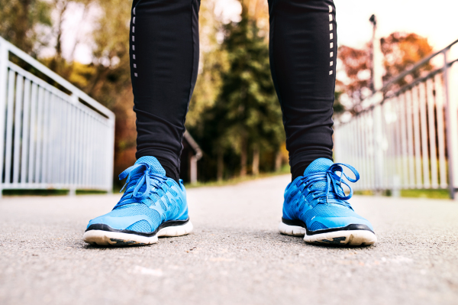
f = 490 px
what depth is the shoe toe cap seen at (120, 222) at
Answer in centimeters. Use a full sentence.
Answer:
The z-distance from the camera to the shoe toe cap seen at (120, 222) is 88.7 centimeters.
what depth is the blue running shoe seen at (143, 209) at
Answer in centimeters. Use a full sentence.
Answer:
The z-distance from the camera to the blue running shoe seen at (143, 209) is 94.4 centimeters.
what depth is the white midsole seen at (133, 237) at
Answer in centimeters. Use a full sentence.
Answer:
The z-distance from the camera to the white midsole seen at (133, 237) is 88.2 centimeters.
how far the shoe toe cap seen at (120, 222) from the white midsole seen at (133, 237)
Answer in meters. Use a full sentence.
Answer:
The white midsole seen at (133, 237) lies at a distance from the shoe toe cap seen at (120, 222) of about 0.037 meters.
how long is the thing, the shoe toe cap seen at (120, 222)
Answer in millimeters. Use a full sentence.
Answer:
The span of the shoe toe cap seen at (120, 222) along its longest direction is 110 millimeters.
